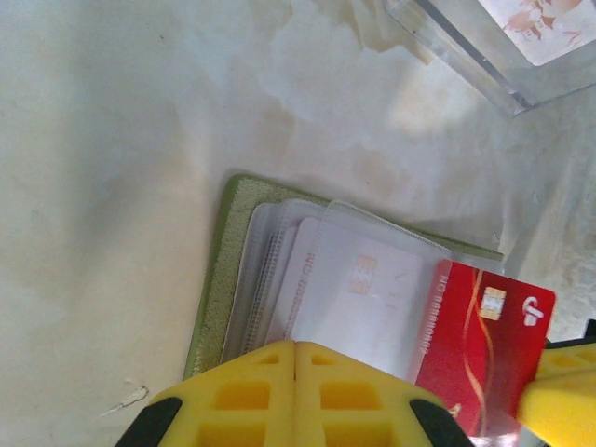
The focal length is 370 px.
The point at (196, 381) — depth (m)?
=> Looks like 0.071 m.
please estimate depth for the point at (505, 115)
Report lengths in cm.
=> About 17.3 cm.
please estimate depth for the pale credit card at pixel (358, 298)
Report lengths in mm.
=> Looks like 105 mm.
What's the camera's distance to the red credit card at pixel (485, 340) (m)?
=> Depth: 0.127 m.
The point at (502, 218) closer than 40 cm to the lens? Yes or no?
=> Yes.
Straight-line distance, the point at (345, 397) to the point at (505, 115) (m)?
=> Best guess: 0.160 m.
